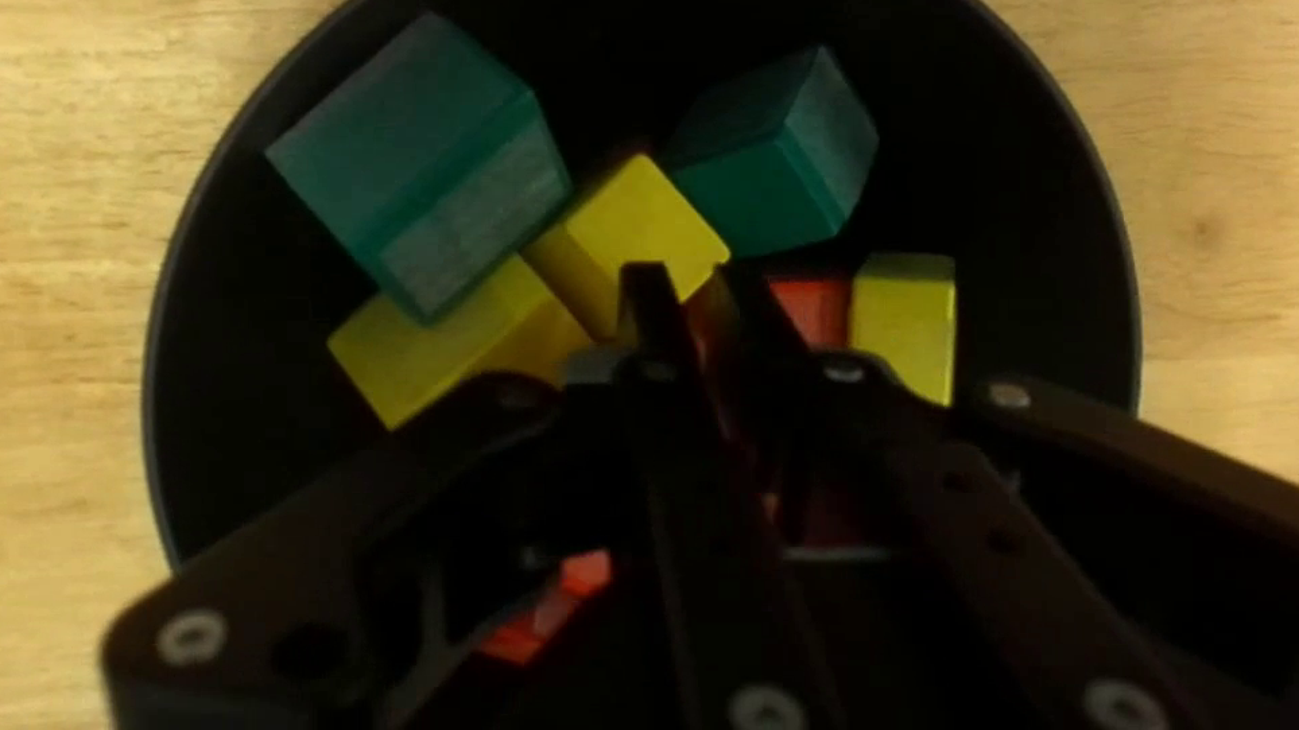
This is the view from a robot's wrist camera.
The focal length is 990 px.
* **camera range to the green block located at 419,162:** 0.163 metres.
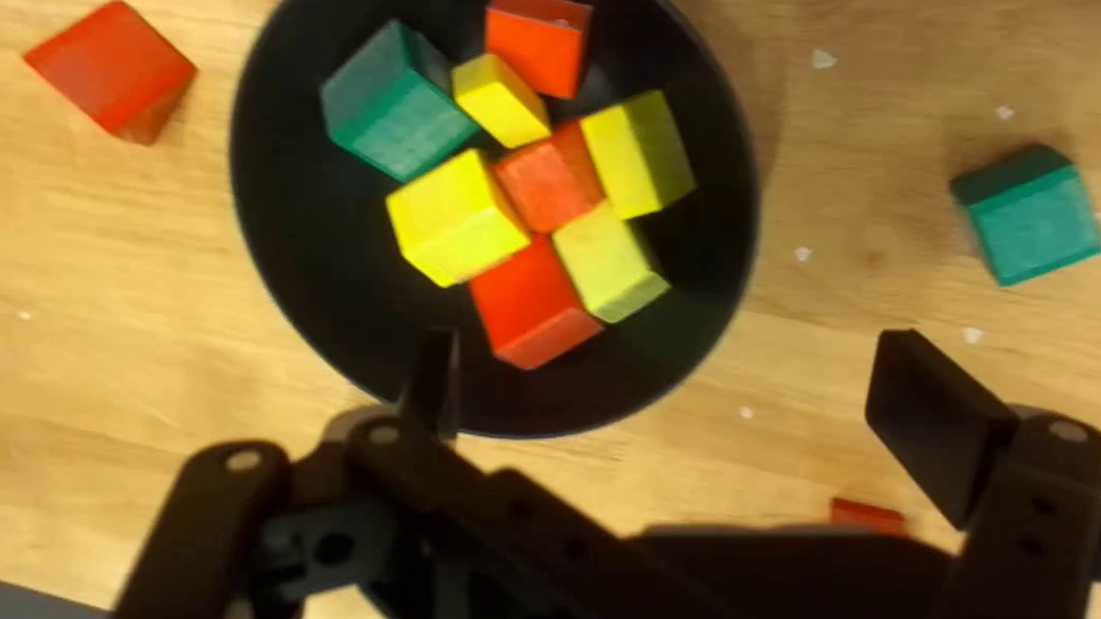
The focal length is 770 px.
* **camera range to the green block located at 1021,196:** 0.249 metres.
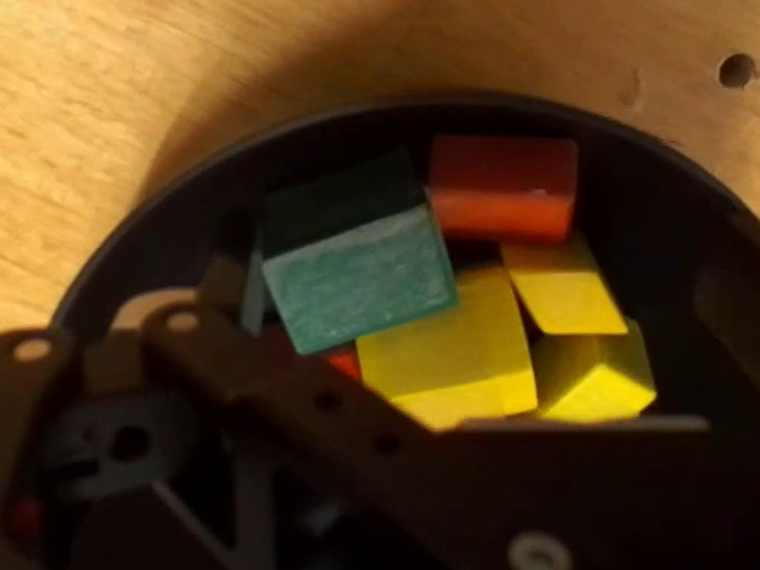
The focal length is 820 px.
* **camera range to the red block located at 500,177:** 0.190 metres.
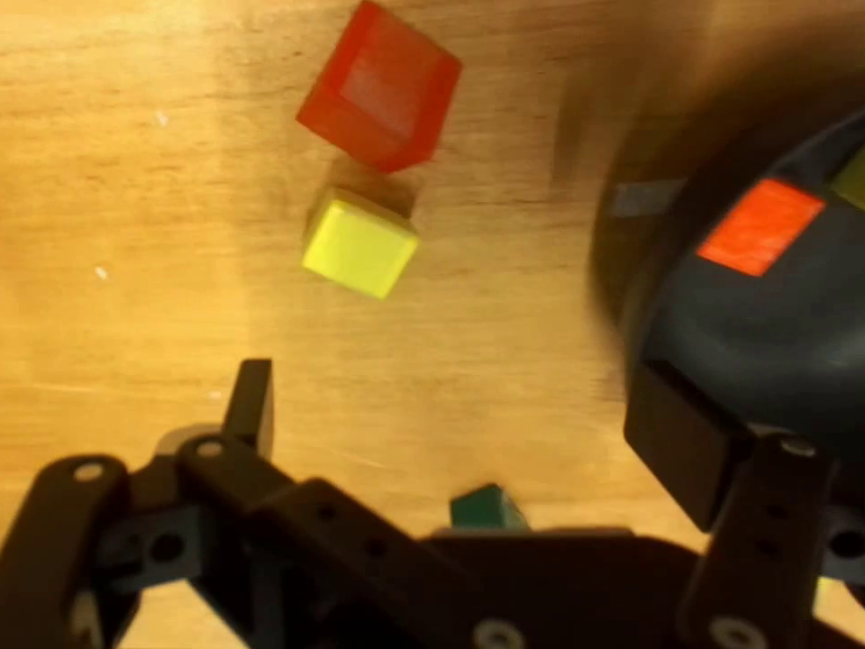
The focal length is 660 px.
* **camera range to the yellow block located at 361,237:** 0.227 metres.
